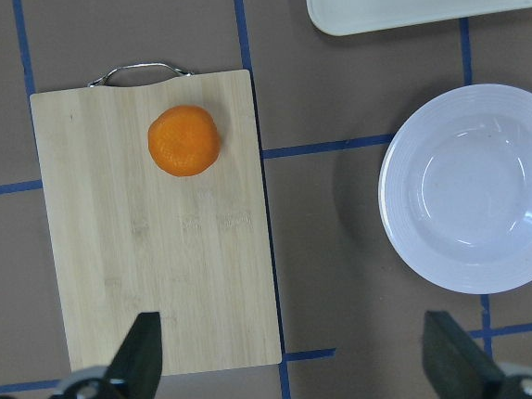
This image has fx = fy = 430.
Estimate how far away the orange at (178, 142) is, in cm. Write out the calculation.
Actual size ≈ 6.8 cm
Edges: (150, 153), (216, 129)
Apparent size = √((216 - 150)² + (153 - 129)²) = 70 px
Distance from the camera = focal length × actual size / apparent size = 430 × 6.8 / 70 = 41.8 cm
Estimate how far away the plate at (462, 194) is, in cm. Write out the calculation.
Actual size ≈ 21.9 cm
Edges: (460, 88), (460, 291)
Apparent size = 291 - 88 = 203 px
Distance from the camera = focal length × actual size / apparent size = 430 × 21.9 / 203 = 46.4 cm
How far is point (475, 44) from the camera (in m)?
0.471
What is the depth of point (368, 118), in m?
0.480
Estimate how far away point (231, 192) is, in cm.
48.4
